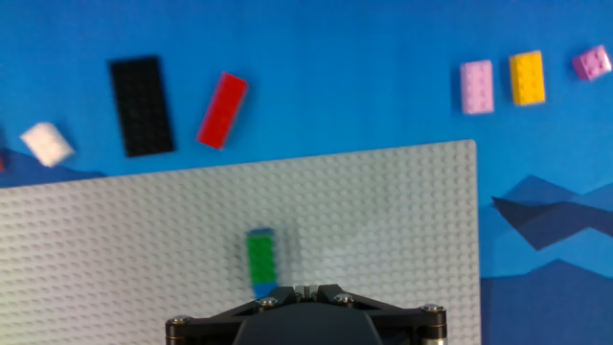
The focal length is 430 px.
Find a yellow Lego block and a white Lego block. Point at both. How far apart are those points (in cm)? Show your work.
Yellow Lego block: at (527, 62), depth ≈ 27.9 cm
White Lego block: at (43, 139), depth ≈ 27.7 cm
Gap across the image ≈ 31.3 cm
Depth gap = 27.9 - 27.7 = 0.2 cm
Distance = √(gap across the image² + depth gap²) = √(31.3² + 0.2²) = 31.3 cm
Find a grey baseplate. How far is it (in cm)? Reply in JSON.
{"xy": [124, 250], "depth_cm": 29.8}
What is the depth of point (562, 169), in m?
0.300
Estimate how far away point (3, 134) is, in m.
0.285
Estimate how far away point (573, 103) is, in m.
0.293
